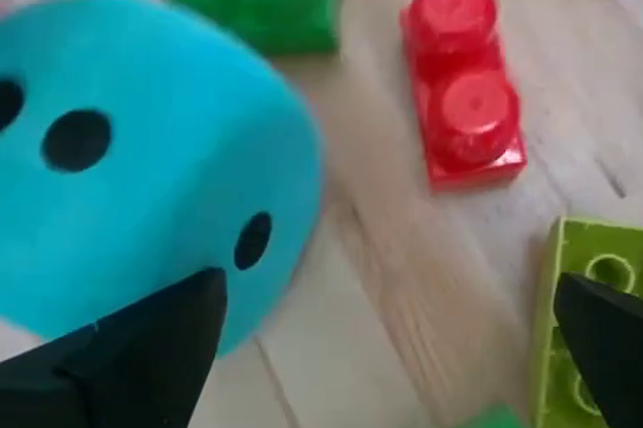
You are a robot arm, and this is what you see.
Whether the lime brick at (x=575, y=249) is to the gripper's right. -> yes
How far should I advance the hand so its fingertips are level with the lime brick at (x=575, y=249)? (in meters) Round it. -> Measured along the approach axis, the fingertips are short of the lime brick at (x=575, y=249) by 0.03 meters.
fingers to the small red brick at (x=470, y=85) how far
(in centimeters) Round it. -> The Euclidean distance from the gripper fingertips to the small red brick at (x=470, y=85) is 6 centimeters.
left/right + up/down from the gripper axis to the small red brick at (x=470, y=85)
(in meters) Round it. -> To line the gripper up with the small red brick at (x=470, y=85) in its own frame, it should move 0.02 meters right and 0.04 meters up.
